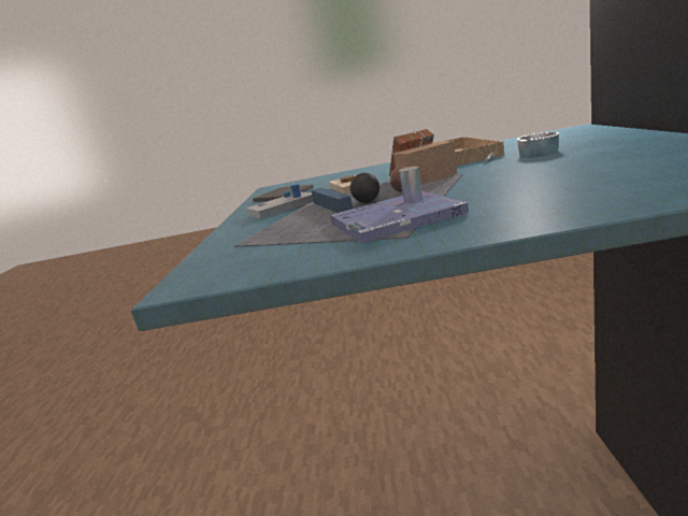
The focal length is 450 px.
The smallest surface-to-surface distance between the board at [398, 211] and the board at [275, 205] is 7.0 in.
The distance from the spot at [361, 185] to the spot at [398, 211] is 5.3 in.
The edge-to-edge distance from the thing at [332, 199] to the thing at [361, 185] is 0.6 in.
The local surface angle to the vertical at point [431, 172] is 0°.
